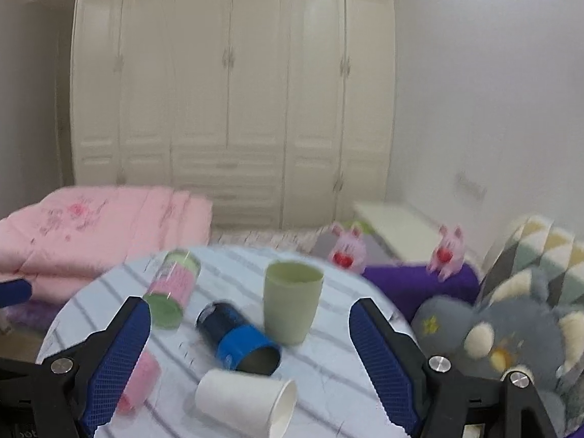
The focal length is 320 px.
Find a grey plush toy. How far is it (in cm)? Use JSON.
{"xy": [495, 353], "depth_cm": 53.6}
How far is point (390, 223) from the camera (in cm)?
156.6
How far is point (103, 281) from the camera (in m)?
0.54
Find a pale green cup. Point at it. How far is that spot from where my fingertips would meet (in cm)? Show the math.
Where the fingertips would meet: pixel (250, 308), depth: about 12.9 cm
Pale green cup: pixel (292, 291), depth: about 37.4 cm
Ahead = object depth - fingertip depth = 37.4 - 12.9 = 24.5 cm
Right of the fingertips: about 5.3 cm
Down from the fingertips: about 4.8 cm
Distance = sqrt(ahead^2 + right^2 + down^2) = sqrt(24.5^2 + 5.3^2 + 4.8^2) = 25.5 cm
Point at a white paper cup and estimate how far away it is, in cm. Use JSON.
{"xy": [255, 406], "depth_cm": 24.9}
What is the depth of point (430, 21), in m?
1.33
